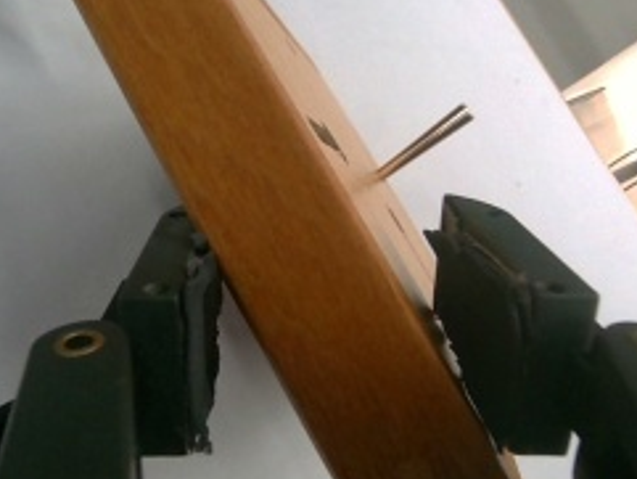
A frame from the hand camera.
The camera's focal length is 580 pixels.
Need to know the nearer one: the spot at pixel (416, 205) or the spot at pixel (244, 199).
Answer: spot at pixel (244, 199)
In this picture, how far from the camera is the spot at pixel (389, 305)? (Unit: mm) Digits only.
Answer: 79
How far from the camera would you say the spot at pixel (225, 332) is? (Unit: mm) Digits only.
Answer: 190
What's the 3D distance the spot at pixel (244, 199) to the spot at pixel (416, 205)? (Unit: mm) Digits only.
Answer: 205
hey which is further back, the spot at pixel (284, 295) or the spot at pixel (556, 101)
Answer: spot at pixel (556, 101)
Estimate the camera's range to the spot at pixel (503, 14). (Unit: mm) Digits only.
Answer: 441
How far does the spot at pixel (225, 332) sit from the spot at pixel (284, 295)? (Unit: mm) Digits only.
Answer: 115
